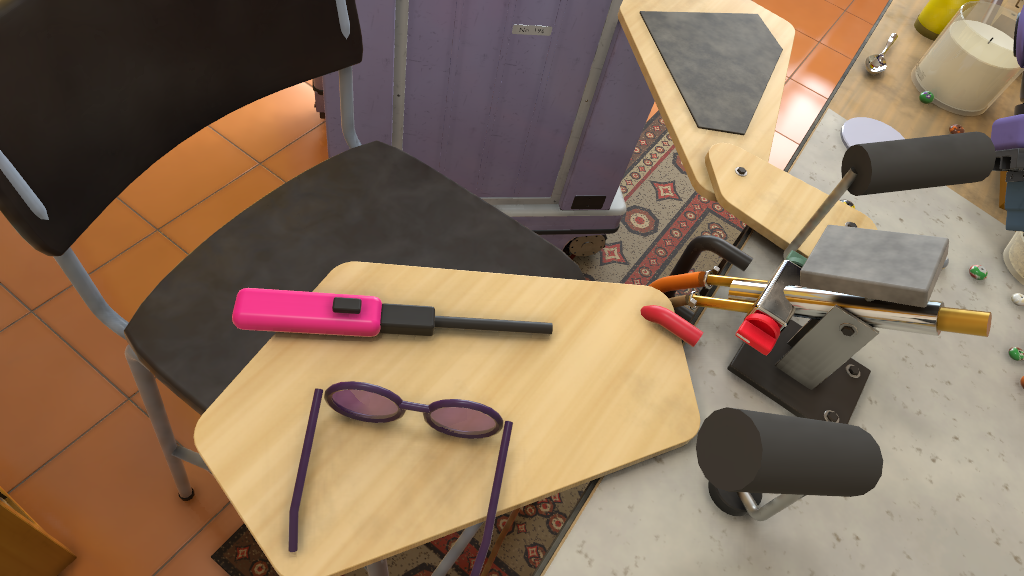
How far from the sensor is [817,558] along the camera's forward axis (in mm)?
527

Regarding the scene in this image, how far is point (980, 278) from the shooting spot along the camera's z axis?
726 millimetres

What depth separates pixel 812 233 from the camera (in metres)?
0.695

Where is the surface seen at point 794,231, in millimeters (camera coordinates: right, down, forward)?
(287, -57, 692)

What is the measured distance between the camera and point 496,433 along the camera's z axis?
19.91 inches

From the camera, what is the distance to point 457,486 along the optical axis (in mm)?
498

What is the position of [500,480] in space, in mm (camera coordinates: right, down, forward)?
(-8, 134, 473)

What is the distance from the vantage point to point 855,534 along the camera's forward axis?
54.3cm

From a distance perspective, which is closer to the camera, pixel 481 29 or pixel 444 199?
pixel 444 199

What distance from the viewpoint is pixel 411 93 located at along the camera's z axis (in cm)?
123.7

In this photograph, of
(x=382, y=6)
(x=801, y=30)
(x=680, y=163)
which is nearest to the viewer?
(x=382, y=6)

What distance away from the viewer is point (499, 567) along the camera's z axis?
4.184 feet

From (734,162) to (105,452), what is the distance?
1.226m

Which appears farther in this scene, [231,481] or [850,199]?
[850,199]

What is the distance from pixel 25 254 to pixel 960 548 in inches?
67.99

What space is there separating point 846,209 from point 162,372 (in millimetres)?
745

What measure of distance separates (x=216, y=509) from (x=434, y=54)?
913 mm

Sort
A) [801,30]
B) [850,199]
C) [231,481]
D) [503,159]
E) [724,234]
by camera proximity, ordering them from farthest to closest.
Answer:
[801,30], [724,234], [503,159], [850,199], [231,481]

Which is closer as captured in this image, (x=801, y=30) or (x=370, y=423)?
(x=370, y=423)

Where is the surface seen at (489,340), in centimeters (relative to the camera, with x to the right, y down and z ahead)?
(-1.9, 4.4, 57.3)

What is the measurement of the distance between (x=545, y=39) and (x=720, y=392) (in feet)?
2.615

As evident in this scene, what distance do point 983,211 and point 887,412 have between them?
34.9 centimetres

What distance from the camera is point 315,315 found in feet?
1.760
